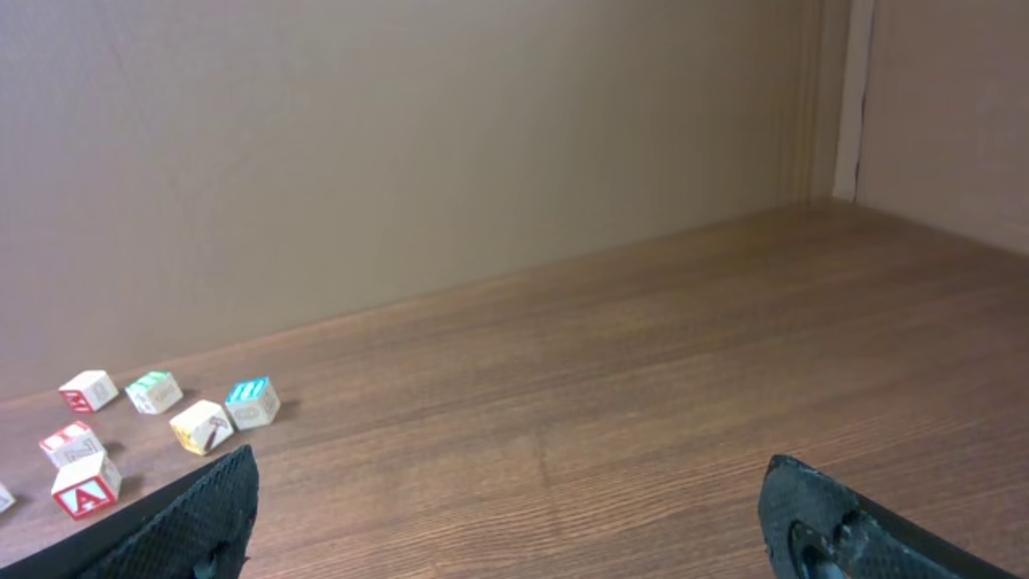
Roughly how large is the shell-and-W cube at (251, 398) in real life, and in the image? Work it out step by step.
Physical size ~ 3.9 cm
Endpoints: (247, 382), (258, 425)
Size in the image = sqrt((258 - 247)**2 + (425 - 382)**2) = 44 px
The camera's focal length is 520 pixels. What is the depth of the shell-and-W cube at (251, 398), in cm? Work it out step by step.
Distance = focal length * physical size / size in the image = 520 * 3.9 / 44 = 46.1 cm
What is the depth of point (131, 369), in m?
0.604
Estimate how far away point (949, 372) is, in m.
0.358
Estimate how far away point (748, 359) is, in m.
0.411
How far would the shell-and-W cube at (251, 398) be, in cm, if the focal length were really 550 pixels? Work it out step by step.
Distance = focal length * physical size / size in the image = 550 * 3.9 / 44 = 48.8 cm
